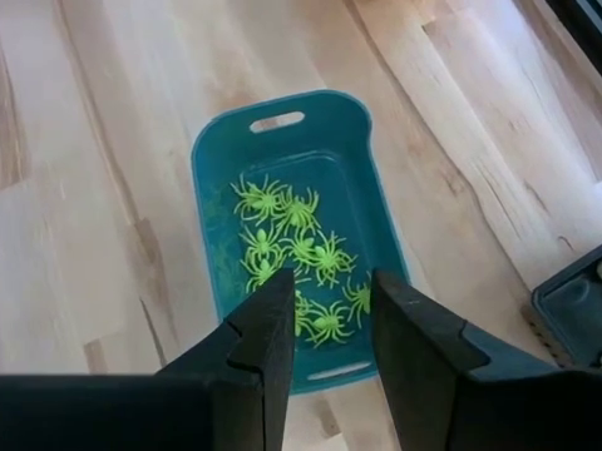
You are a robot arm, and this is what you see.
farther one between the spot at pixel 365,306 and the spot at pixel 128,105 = The spot at pixel 128,105
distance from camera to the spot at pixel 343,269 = 26 centimeters
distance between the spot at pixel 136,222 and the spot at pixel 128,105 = 9 centimeters
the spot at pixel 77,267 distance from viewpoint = 27 centimeters
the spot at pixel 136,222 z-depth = 28 centimeters
